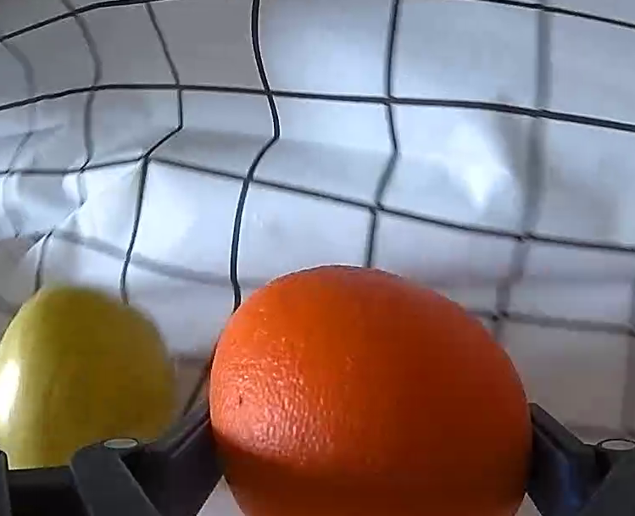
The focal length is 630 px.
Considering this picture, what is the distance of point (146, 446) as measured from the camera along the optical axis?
0.338 feet

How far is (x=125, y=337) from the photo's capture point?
180mm

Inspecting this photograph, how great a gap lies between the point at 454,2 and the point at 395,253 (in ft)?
0.276

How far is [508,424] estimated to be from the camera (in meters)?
0.102

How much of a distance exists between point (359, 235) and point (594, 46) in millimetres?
98

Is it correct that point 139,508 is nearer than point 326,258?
Yes

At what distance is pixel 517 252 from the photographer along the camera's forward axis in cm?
19.4

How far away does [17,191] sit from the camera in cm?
27.4

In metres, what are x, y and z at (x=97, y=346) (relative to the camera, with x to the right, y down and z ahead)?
(-0.063, 0.025, 0.174)

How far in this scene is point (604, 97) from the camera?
0.176m

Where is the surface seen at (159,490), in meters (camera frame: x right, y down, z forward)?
(-0.027, 0.038, 0.099)

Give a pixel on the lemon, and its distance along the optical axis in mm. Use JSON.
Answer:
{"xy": [75, 374], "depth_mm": 168}

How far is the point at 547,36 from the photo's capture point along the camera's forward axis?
0.181 metres

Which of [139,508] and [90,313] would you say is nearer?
[139,508]

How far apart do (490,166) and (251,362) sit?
11.0cm

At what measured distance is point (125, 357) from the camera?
0.582ft

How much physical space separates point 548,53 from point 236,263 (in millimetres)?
128

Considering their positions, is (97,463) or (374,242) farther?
(374,242)
